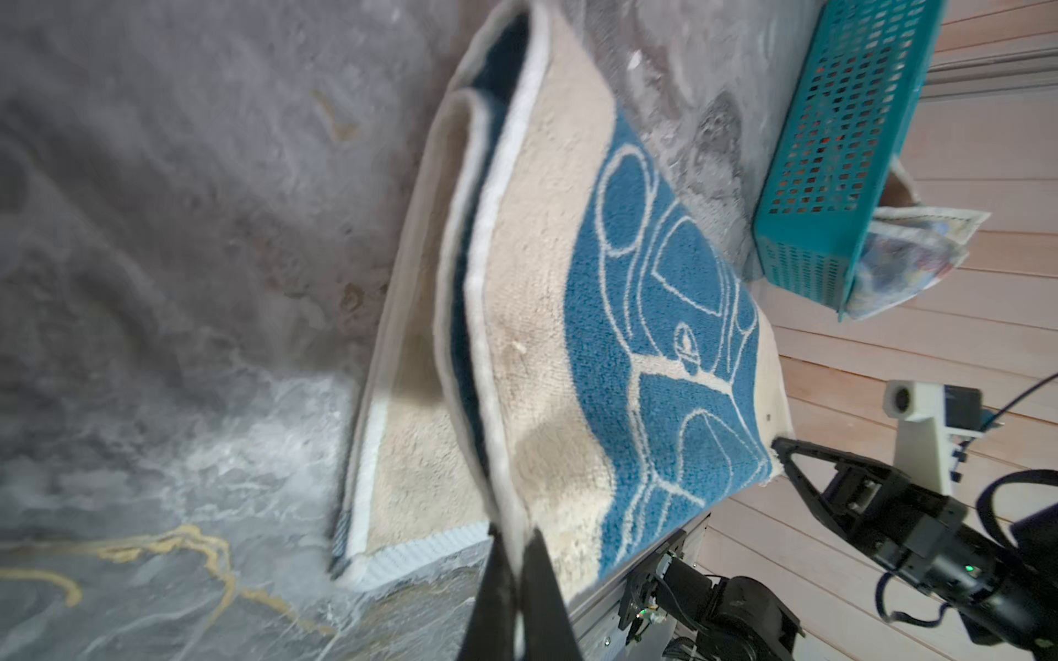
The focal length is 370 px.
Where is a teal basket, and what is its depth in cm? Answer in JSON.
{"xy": [876, 37], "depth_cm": 38.3}
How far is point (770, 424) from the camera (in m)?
0.327
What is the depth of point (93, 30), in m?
0.071
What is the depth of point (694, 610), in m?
0.445
